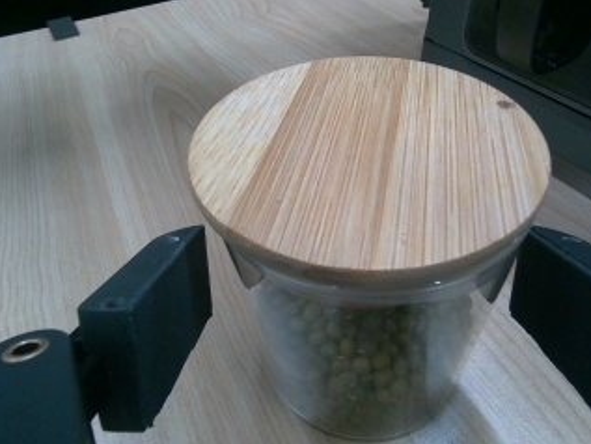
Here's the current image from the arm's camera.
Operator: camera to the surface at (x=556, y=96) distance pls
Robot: It's roughly 15.4 cm from the lens.
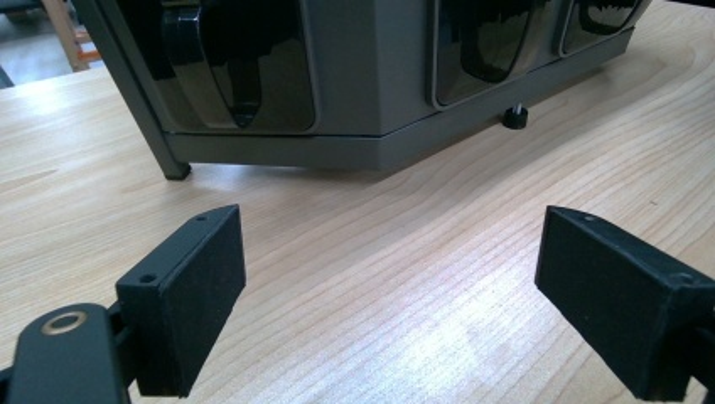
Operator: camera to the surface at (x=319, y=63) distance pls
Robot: It's roughly 14.9 cm from the lens.
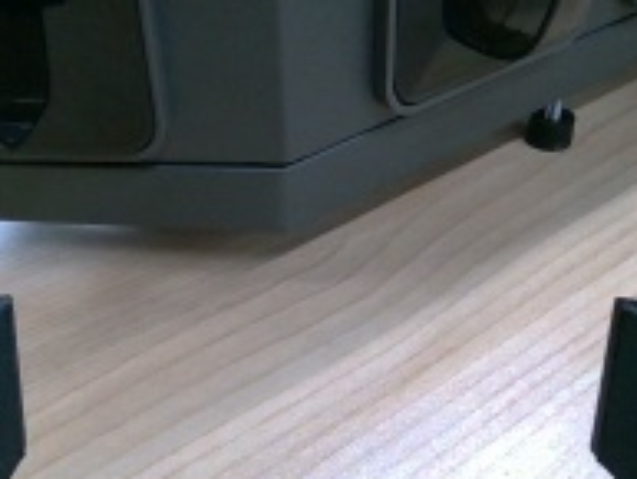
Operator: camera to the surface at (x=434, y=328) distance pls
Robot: It's roughly 17.4 cm from the lens.
